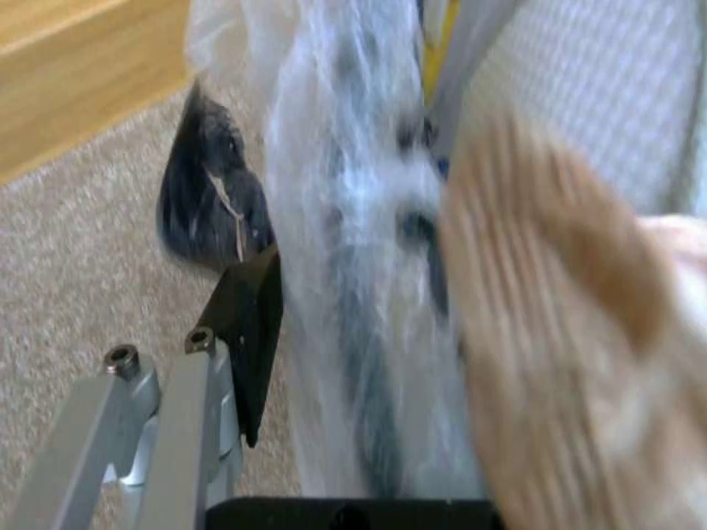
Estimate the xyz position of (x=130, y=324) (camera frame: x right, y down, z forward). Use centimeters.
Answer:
(-18.3, 3.5, 29.5)

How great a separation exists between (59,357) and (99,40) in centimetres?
18.6

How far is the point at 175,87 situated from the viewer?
336 mm

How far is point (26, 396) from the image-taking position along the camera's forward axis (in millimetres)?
272

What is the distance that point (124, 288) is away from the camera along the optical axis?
0.984 ft

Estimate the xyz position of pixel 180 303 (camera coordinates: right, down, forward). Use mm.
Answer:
(-145, 23, 305)

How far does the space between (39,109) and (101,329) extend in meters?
0.136

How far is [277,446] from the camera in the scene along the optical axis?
11.63 inches

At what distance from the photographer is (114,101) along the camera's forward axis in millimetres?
308

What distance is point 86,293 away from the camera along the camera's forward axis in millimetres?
294

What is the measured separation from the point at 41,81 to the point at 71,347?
0.153 meters

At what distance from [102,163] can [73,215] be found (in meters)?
0.041

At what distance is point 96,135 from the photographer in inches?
12.62

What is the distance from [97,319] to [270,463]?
167 mm

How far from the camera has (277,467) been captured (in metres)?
0.292

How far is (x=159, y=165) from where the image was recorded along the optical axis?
0.326 m

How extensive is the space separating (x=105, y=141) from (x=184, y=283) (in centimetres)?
12.4

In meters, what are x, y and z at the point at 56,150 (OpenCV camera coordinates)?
(-0.255, -0.076, 0.307)

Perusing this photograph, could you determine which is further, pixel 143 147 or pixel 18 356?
pixel 143 147
